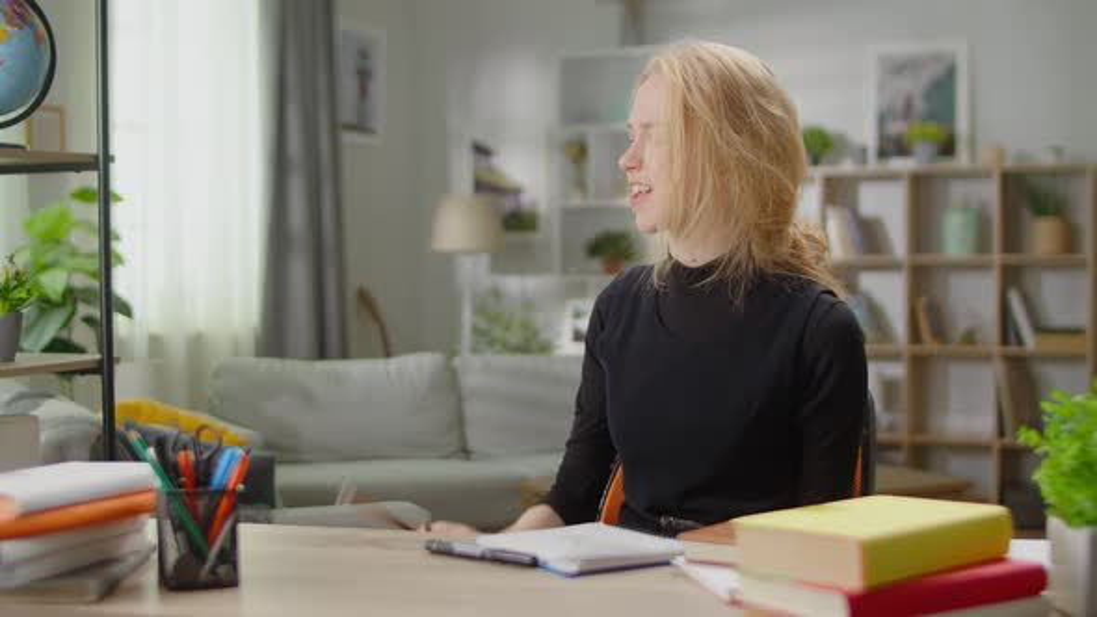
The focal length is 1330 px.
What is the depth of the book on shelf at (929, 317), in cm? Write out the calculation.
Edges: (919, 296), (932, 344)
Real size: about 23.2 cm
Size in the image = sqrt((932 - 919)^2 + (344 - 296)^2) = 50 px
Distance from the camera = focal length * real size / size in the image = 1330 * 23.2 / 50 = 617.1 cm
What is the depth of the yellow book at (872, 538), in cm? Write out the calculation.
Edges: (737, 564), (1012, 519)
Real size: about 23.0 cm
Size in the image = sqrt((1012 - 737)^2 + (564 - 519)^2) = 279 px
Distance from the camera = focal length * real size / size in the image = 1330 * 23.0 / 279 = 109.6 cm
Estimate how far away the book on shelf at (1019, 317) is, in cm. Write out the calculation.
Edges: (1009, 286), (1032, 347)
Real size: about 28.9 cm
Size in the image = sqrt((1032 - 1009)^2 + (347 - 286)^2) = 65 px
Distance from the camera = focal length * real size / size in the image = 1330 * 28.9 / 65 = 591.3 cm
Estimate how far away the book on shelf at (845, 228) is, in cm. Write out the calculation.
Edges: (842, 205), (842, 259)
Real size: about 25.2 cm
Size in the image = 259 - 205 = 54 px
Distance from the camera = focal length * real size / size in the image = 1330 * 25.2 / 54 = 620.7 cm
